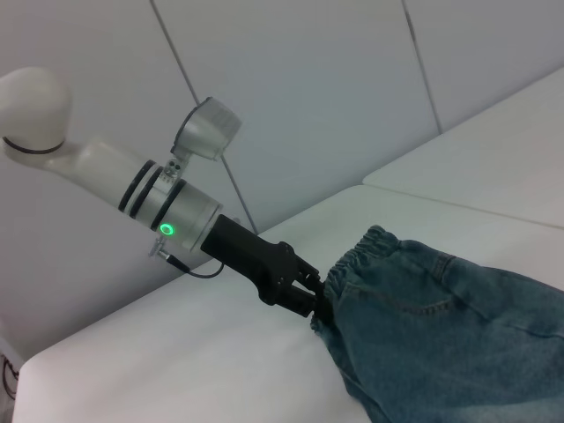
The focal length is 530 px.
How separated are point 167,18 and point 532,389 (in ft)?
2.123

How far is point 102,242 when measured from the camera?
0.806 metres

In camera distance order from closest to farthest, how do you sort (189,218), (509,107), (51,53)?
(189,218) → (51,53) → (509,107)

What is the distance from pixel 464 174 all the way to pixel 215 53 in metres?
0.410

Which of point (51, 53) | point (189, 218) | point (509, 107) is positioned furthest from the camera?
point (509, 107)

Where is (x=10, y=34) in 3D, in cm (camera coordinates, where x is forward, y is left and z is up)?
(68.9, 35.6, 22.9)

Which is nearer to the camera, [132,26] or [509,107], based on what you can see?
[132,26]

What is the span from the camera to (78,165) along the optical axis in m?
0.469

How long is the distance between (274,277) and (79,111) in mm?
417

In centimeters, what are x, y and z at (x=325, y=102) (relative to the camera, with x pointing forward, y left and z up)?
(88.6, -6.3, 18.4)

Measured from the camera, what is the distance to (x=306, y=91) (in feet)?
2.843

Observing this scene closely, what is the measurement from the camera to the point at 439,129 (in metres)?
0.989

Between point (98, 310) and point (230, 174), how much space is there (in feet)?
0.965

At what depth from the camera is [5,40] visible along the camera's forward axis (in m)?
0.689

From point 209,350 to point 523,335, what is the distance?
341 mm

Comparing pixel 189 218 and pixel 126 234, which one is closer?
pixel 189 218

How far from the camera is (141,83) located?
0.766 metres

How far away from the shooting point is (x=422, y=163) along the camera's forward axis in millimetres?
902

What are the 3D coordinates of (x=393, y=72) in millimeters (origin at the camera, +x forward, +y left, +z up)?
(922, -182, 242)

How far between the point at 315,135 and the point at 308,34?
0.159 m

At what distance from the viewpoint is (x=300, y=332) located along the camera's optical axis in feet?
1.891

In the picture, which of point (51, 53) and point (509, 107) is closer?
point (51, 53)

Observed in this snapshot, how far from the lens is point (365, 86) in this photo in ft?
2.978
